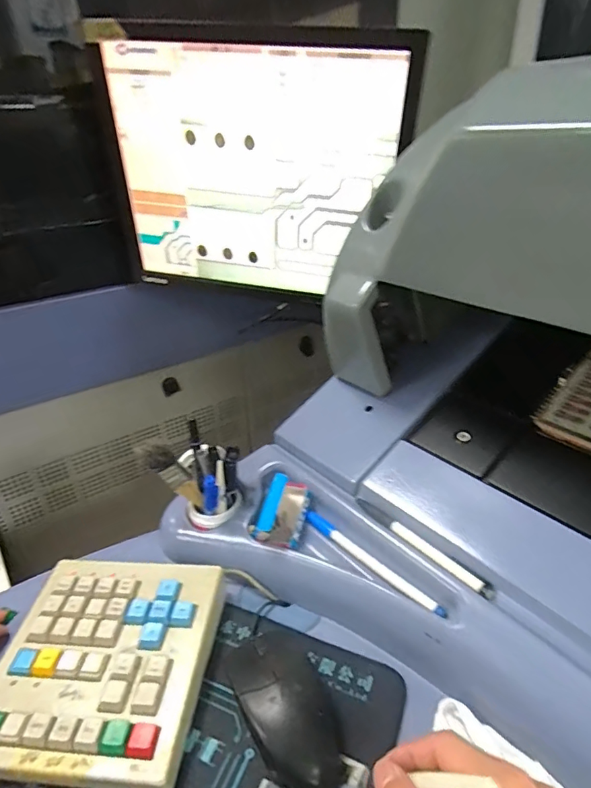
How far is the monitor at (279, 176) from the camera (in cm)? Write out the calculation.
Opposite edges: (89, 58), (426, 58)
Physical size across the line of sight ≈ 41.3 cm
Size in the image = 426 - 89 = 337 px
Focal length ≈ 470 px
Depth = focal length * physical size / size in the image = 470 * 41.3 / 337 = 57.6 cm
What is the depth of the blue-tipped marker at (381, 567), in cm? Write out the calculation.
Opposite edges: (306, 514), (445, 618)
Physical size across the line of sight ≈ 14.9 cm
Size in the image = sqrt((445 - 306)^2 + (618 - 514)^2) = 174 px
Depth = focal length * physical size / size in the image = 470 * 14.9 / 174 = 40.2 cm
